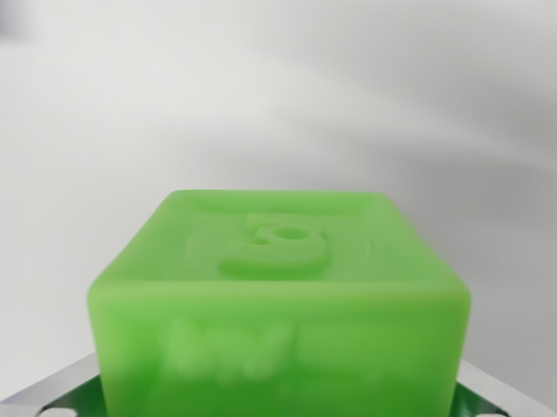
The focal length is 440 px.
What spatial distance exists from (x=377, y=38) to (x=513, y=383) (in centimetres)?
23.7

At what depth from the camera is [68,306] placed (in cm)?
28.2

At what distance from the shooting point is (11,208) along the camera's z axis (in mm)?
265

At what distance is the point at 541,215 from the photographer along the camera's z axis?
260mm

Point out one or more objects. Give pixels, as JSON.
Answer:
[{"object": "bright green cube", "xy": [278, 295]}]

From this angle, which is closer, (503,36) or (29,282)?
(503,36)

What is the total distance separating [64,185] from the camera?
260 mm

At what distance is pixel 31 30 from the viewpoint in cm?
23.7

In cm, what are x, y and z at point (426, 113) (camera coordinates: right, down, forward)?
(7.8, -5.4, 24.5)

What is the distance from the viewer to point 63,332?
0.29 metres

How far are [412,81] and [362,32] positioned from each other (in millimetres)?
37

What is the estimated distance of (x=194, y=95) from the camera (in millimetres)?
245

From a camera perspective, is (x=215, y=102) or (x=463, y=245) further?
(x=463, y=245)

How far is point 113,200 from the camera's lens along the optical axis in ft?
0.86

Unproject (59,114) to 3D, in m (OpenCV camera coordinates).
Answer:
(-0.127, -0.054, 0.249)

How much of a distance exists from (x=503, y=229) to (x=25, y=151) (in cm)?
28.2

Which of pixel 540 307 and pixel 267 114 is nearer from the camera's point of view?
pixel 267 114

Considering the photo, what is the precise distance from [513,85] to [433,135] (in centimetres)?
4.9
